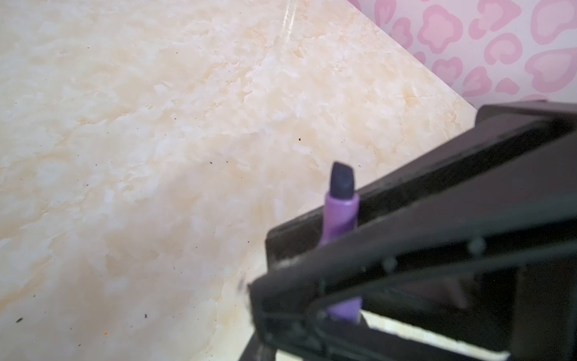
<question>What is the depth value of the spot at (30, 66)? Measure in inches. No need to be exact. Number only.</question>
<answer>13</answer>
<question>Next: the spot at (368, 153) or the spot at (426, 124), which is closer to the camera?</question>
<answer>spot at (368, 153)</answer>
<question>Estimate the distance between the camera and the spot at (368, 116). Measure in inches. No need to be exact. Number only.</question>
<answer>16</answer>
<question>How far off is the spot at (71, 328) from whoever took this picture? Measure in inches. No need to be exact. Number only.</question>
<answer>9</answer>
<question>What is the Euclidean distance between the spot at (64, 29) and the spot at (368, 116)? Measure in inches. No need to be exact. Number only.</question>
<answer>16</answer>
